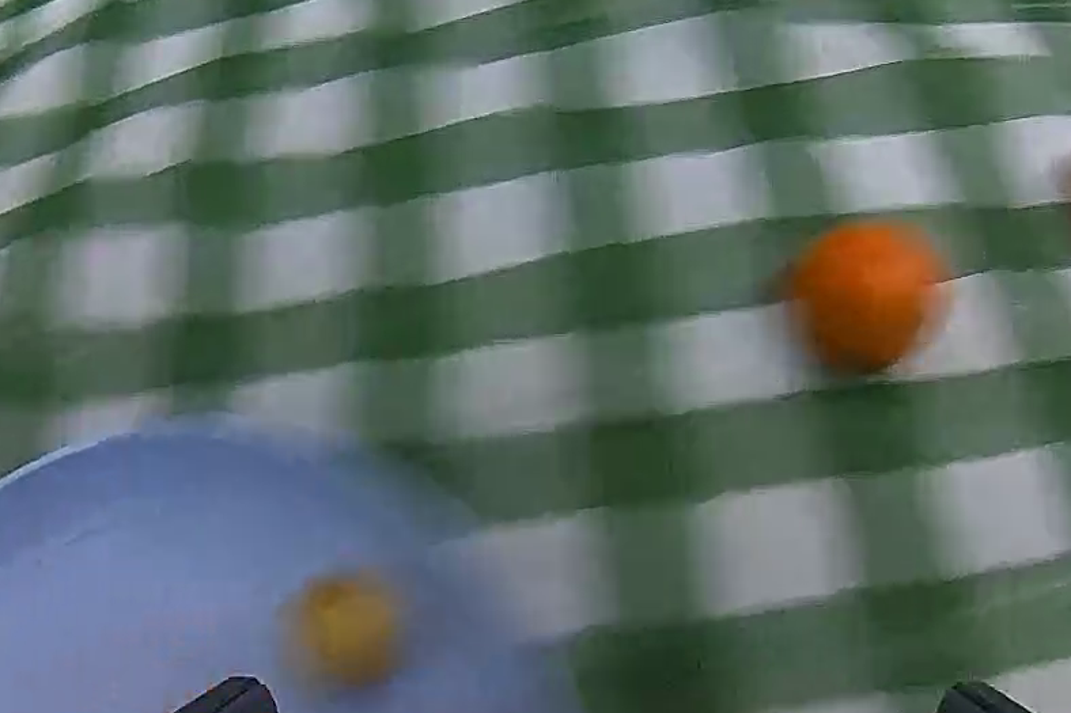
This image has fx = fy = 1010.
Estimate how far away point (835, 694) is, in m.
0.22
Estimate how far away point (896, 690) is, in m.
0.22
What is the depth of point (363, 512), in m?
0.23
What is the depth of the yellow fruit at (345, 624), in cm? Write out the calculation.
Real span: about 2.5 cm
Opposite edges: (343, 574), (349, 687)
Apparent span = sqrt((349 - 343)^2 + (687 - 574)^2) = 113 px
Distance from the camera = focal length * real span / apparent span = 1010 * 2.5 / 113 = 22.3 cm
